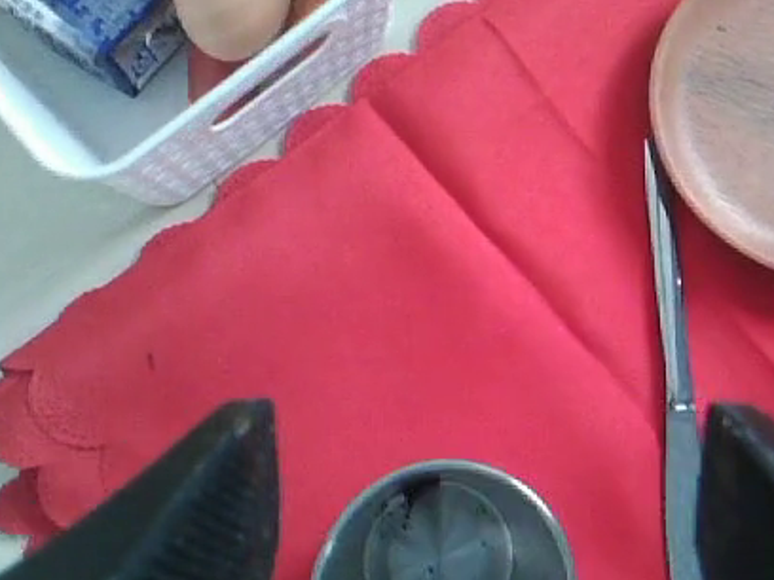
Operator: What is the depth gap between the gripper fingertips and the cloth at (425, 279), along the approach direction only? Give it in inches.
Robot: 9.2
Operator: Sideways, where's the cloth compared to the fingertips? Give it in inches. Positive means left.
Robot: 1.0
